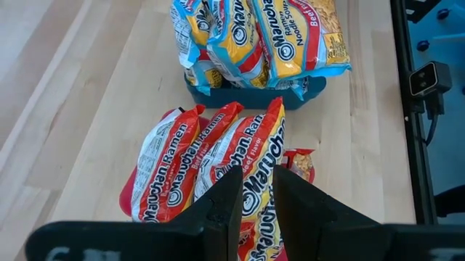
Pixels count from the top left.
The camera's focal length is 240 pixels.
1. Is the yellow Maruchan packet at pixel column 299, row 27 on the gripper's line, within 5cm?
No
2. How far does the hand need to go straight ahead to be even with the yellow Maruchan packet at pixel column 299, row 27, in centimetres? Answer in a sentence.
The forward distance from the fingertips along the gripper's axis to the yellow Maruchan packet at pixel column 299, row 27 is 21cm.
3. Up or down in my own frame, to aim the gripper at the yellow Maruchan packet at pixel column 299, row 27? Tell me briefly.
Move up.
